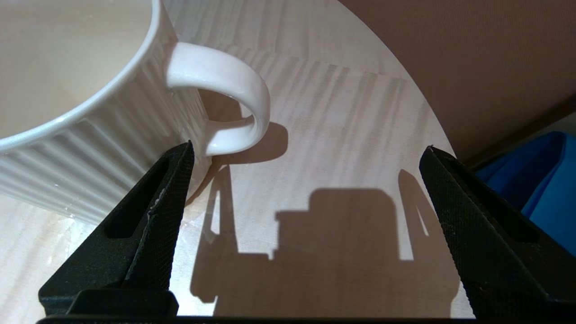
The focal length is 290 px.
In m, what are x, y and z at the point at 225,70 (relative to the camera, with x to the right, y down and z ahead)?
(-0.021, -0.032, 0.099)

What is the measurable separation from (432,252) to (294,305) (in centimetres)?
8.4

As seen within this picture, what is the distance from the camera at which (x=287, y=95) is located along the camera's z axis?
208 millimetres

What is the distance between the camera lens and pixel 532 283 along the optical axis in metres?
0.062

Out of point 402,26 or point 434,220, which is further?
point 402,26

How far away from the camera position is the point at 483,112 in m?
0.460

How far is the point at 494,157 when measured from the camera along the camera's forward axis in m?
0.476

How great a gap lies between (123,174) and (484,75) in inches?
18.07

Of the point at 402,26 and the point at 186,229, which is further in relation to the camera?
the point at 402,26

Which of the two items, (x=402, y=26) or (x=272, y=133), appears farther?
(x=402, y=26)

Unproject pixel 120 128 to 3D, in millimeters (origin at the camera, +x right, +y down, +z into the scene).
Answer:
(-53, -11, 91)

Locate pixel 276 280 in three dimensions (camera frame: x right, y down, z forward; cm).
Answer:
(-0.6, 6.4, 15.6)

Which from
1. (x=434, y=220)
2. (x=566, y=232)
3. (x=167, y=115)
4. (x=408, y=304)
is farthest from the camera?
(x=566, y=232)

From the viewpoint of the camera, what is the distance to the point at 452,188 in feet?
0.307

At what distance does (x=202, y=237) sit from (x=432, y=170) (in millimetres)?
124

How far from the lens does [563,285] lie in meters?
0.061

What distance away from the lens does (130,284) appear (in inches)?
2.52

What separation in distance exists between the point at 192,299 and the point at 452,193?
0.133 meters

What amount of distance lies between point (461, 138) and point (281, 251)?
51.0 centimetres

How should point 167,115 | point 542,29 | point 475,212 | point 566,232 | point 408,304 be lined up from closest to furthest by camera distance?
point 475,212 < point 167,115 < point 408,304 < point 542,29 < point 566,232

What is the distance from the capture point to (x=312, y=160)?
0.613 feet

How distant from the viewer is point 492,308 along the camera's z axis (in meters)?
0.074

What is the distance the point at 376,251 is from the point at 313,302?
1.79 inches
